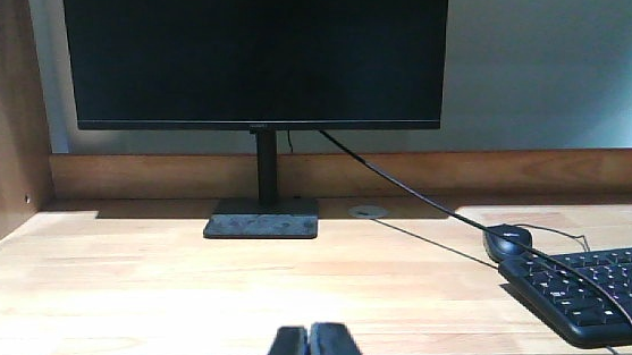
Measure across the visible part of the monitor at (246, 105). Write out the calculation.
Physical span ~ 52.7 cm
Edges: (76, 105), (441, 105)
Span in pixels = 441 - 76 = 365 px
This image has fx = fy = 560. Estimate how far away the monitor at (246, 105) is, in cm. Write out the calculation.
Distance = focal length * physical span / span in pixels = 560 * 52.7 / 365 = 80.9 cm
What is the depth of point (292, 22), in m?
0.784
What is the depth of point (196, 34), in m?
0.786
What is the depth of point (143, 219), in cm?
91.1
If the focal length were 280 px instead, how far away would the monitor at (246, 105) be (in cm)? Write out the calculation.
Distance = focal length * physical span / span in pixels = 280 * 52.7 / 365 = 40.4 cm
